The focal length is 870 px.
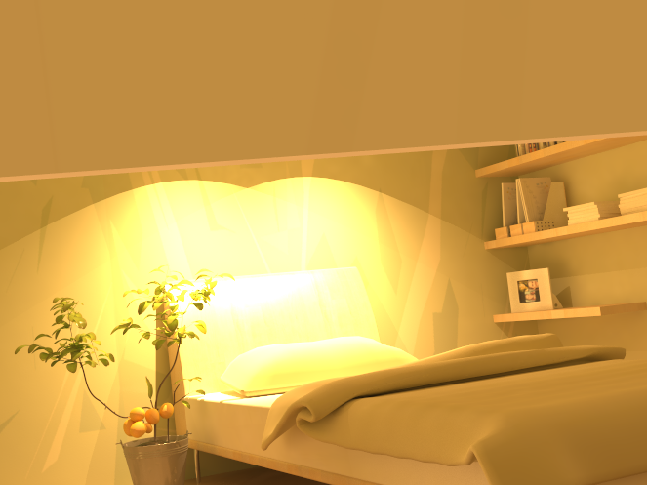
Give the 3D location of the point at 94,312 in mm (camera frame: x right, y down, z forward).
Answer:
(-1005, 308, 3728)

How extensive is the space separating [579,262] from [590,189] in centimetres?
39

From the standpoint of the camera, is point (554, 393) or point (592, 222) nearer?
point (554, 393)

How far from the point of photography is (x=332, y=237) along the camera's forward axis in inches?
172

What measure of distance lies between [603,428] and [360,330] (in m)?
2.31

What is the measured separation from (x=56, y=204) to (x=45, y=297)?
0.41 meters

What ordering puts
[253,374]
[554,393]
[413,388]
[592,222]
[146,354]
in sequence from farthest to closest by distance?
1. [592,222]
2. [146,354]
3. [253,374]
4. [413,388]
5. [554,393]

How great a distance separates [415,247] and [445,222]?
25cm

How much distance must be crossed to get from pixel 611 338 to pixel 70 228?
271 cm

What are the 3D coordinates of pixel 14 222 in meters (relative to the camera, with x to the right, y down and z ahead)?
(-1.32, -0.09, 3.61)

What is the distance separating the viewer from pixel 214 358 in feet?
12.4

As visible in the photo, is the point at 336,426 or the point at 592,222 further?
the point at 592,222

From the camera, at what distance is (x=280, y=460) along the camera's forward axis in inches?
113

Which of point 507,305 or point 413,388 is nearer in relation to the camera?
point 413,388

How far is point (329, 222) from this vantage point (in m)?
4.36

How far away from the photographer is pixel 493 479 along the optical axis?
5.83 feet

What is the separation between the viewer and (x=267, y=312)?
398 centimetres

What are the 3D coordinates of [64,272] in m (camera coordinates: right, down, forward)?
(-1.12, 0.13, 3.69)

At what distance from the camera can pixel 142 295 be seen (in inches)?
151

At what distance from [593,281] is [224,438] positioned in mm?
2245

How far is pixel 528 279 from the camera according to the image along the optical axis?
15.3 feet

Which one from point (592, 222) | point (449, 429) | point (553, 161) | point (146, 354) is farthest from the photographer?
point (553, 161)

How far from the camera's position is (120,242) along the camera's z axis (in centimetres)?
383
